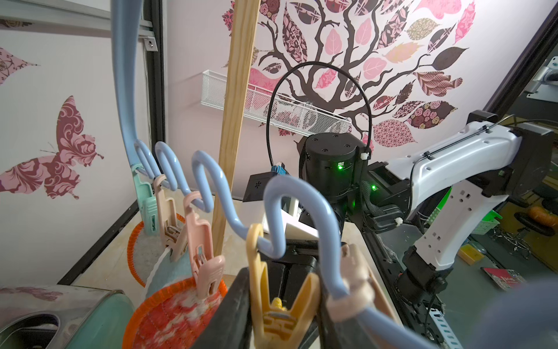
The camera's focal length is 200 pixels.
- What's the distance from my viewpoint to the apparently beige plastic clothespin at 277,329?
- 7.8 cm
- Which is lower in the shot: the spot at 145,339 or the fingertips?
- the spot at 145,339
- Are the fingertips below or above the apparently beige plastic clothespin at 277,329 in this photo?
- above
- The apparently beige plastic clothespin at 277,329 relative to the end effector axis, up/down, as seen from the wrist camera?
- 0.1 cm down
